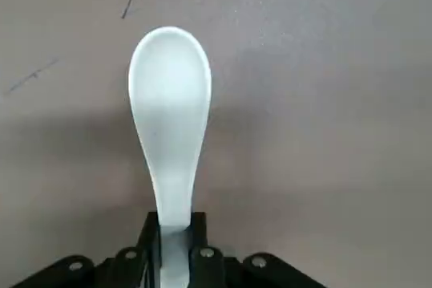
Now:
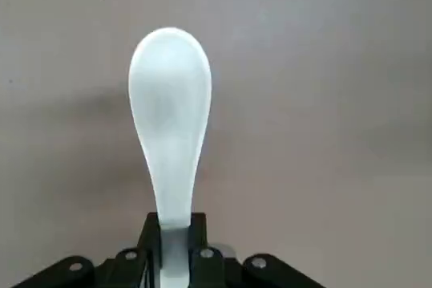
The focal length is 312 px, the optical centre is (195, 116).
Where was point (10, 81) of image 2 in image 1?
out of view
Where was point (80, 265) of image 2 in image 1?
on the gripper
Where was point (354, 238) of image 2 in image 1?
out of view
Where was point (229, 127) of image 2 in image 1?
[261, 145]
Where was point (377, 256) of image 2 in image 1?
out of view
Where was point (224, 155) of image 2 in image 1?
[250, 200]
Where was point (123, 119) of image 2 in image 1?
[47, 127]
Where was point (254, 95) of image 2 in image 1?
[312, 79]
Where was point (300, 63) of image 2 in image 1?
[407, 13]
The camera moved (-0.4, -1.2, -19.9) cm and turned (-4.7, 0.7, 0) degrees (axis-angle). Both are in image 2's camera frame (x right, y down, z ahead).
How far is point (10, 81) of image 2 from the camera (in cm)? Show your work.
Same point in image 1: out of view, so can't triangulate
Depth: about 38.3 cm
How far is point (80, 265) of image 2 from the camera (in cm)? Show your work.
Same point in image 1: it moves with the camera, so can't triangulate
Depth: about 10.3 cm
